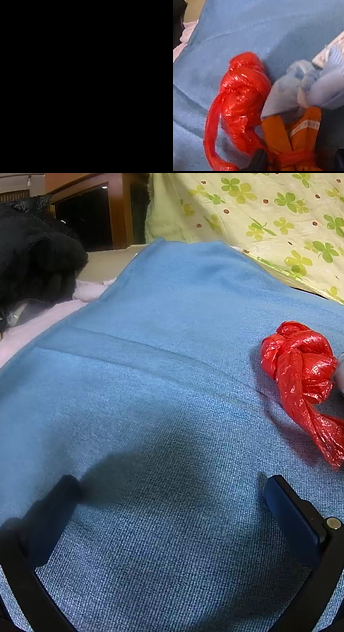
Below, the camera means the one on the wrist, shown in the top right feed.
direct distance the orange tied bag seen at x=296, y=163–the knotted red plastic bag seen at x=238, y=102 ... 74 millimeters
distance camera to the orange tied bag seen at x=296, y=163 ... 109 millimeters
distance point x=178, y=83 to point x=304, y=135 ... 289 millimeters
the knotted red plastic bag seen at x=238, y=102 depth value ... 160 millimeters
